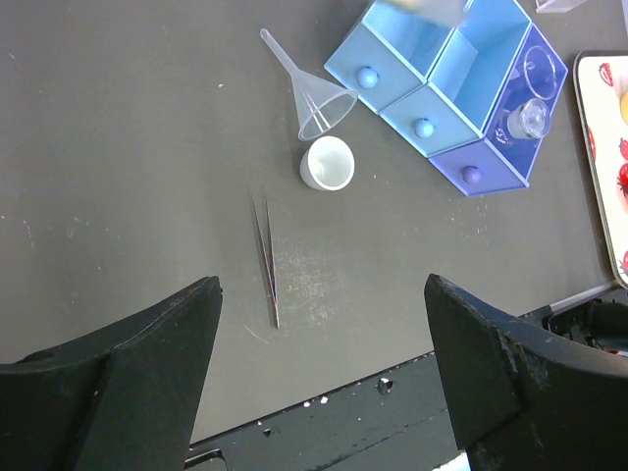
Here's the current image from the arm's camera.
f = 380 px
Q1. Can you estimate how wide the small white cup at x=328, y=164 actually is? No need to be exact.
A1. I'd say 5 centimeters.

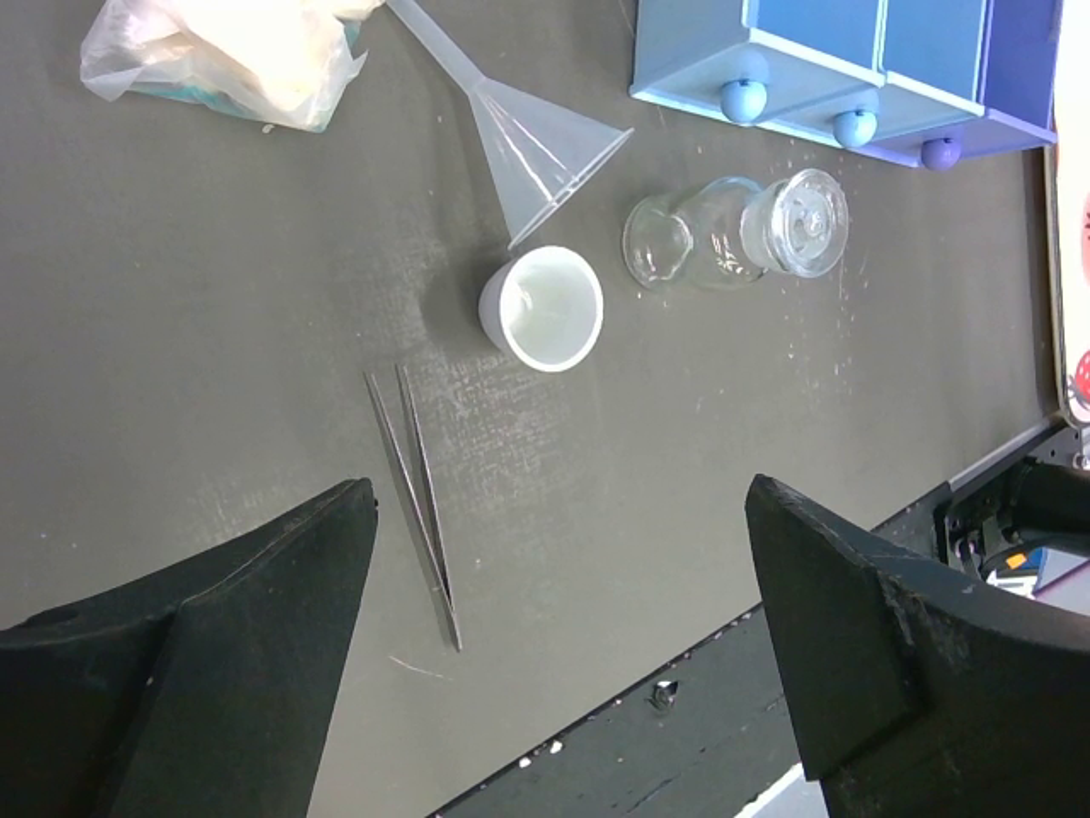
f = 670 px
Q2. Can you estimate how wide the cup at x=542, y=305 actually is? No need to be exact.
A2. I'd say 5 centimeters.

